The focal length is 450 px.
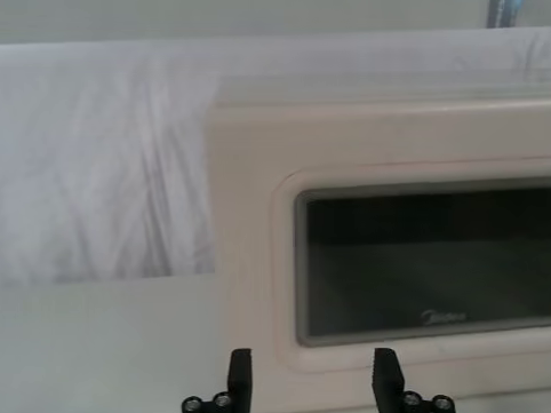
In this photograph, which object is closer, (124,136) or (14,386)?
(14,386)

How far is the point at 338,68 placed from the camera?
0.614 m

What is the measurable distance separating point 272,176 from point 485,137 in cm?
14.0

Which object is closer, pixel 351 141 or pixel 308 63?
pixel 351 141

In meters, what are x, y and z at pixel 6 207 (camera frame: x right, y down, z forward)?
(-0.382, 0.002, 0.648)

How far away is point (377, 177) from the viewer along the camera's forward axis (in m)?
0.293

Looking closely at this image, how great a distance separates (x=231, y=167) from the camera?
281 mm

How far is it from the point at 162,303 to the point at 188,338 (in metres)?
0.085

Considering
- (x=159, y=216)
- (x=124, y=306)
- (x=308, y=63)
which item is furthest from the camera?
(x=159, y=216)

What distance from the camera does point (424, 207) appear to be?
0.308 metres

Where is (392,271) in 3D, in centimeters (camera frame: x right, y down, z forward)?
(8.5, 4.7, 32.5)

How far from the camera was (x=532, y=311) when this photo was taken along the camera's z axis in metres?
0.350

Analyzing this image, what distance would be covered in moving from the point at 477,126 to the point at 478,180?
0.038 meters

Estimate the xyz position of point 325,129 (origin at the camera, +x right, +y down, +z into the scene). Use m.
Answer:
(0.031, -0.047, 0.278)

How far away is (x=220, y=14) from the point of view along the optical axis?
0.827 m

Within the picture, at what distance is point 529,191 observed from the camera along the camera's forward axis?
1.018 feet

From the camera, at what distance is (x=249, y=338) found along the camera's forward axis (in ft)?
1.075

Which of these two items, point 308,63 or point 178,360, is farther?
point 308,63

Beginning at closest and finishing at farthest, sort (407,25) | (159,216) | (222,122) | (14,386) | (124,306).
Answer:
(222,122) < (14,386) < (124,306) < (159,216) < (407,25)

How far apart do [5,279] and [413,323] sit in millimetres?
608

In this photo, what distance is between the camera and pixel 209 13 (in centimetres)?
82.6

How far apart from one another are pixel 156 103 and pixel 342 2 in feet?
1.390

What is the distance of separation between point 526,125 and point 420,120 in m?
0.073
